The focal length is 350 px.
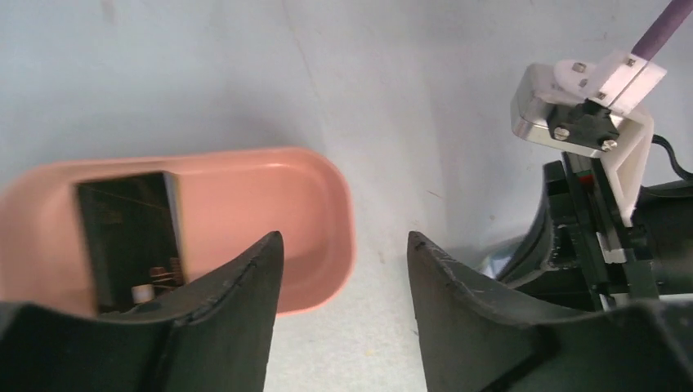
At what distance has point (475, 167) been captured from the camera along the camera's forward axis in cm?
29.1

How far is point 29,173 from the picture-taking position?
0.194 m

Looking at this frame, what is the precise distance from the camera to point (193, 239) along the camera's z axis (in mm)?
235

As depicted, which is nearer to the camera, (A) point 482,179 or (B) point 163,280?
(B) point 163,280

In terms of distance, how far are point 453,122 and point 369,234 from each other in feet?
0.376

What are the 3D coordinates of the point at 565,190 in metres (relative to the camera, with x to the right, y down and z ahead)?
(0.117, -0.004, 0.189)

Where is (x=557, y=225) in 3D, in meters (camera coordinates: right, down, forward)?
(0.107, 0.014, 0.178)

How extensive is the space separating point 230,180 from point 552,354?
0.732 ft

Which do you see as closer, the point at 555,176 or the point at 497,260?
the point at 555,176

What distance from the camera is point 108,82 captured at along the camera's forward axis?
22.0 centimetres

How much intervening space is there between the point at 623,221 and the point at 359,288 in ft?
0.557

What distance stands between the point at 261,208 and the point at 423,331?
15.9 cm

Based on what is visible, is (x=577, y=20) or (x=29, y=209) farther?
(x=577, y=20)

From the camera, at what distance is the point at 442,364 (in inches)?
3.74

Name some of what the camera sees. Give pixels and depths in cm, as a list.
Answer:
- pink oblong tray [327, 212]: 25.8 cm

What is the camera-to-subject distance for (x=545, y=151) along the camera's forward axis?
1.018 ft

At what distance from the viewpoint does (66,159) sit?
215 millimetres

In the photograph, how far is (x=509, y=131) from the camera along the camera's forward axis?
11.81 inches
